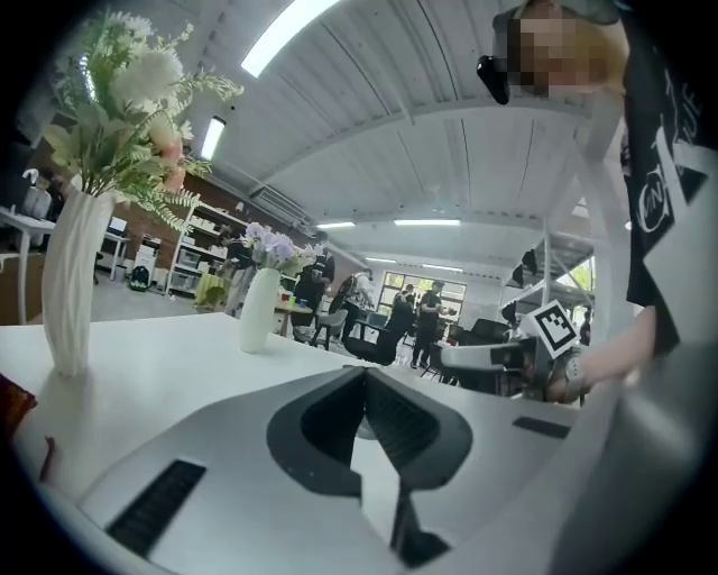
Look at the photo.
Pixel column 327, row 169 has a depth from the camera of 2.5 m.
Seen from the camera, pixel column 356, row 201 lies at a depth of 3.3 m.
distance from pixel column 365, row 140 to pixel column 329, row 193 is roughly 1.6 m
The straight-line distance between pixel column 204, row 264 and pixel column 233, row 185 is 2.1 m.
The photo places pixel column 329, row 193 at a depth of 3.2 m.
The depth of pixel column 204, row 264 is 2.6 m.
